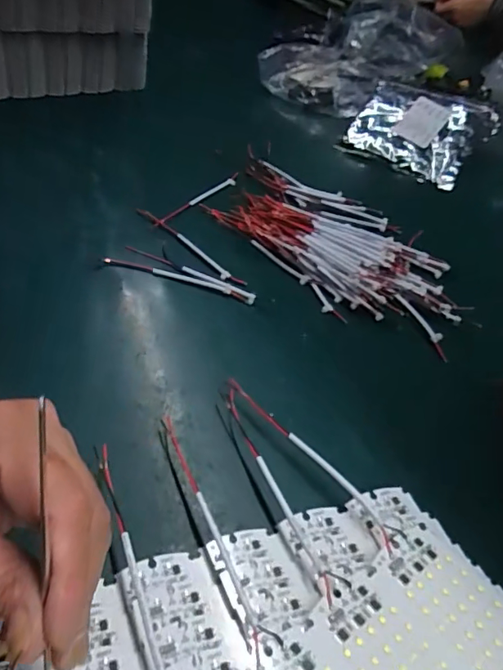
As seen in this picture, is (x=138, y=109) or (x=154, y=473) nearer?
(x=154, y=473)

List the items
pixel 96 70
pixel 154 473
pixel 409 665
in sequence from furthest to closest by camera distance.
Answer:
1. pixel 96 70
2. pixel 154 473
3. pixel 409 665

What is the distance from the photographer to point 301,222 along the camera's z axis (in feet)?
1.663

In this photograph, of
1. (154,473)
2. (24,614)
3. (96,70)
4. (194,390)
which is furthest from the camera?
(96,70)

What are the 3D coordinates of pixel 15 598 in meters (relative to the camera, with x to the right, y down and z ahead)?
(-0.080, 0.088, 0.163)

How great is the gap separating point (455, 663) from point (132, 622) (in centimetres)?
16.4

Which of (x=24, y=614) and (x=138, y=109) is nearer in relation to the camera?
(x=24, y=614)

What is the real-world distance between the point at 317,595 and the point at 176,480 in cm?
10.6

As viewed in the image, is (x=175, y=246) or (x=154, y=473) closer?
(x=154, y=473)

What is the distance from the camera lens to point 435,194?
2.163 feet

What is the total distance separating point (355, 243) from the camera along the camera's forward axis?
1.603 ft

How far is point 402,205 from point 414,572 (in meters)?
0.505

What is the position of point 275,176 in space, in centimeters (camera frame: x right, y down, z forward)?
(2.5, -18.8, 57.4)

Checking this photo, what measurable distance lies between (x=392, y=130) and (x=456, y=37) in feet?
1.293

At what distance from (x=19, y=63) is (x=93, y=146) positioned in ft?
0.552

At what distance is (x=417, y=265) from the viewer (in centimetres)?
51.6

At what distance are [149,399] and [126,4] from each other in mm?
511

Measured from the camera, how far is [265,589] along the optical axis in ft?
0.942

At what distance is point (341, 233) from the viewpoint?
0.499 metres

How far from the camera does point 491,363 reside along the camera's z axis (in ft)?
1.428

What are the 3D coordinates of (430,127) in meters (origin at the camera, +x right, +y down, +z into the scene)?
(0.234, -0.280, 0.674)

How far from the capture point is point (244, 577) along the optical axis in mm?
291

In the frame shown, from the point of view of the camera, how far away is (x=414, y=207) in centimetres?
68.2
